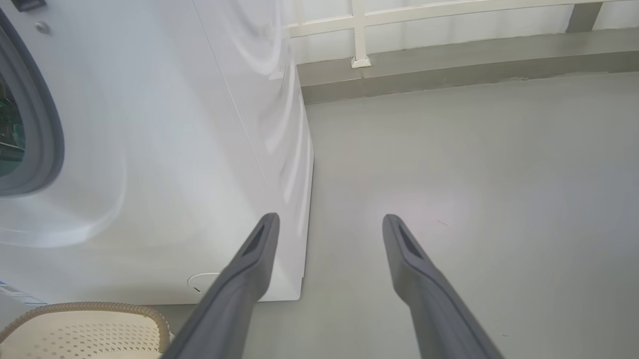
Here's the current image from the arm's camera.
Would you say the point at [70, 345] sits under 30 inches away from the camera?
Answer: yes
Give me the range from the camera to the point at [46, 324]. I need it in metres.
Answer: 0.350 metres
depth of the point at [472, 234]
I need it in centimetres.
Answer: 47.7 centimetres
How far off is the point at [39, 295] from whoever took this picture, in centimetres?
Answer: 44.3 centimetres
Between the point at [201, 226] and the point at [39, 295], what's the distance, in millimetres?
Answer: 432 millimetres
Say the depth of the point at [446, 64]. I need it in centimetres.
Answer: 86.1 centimetres
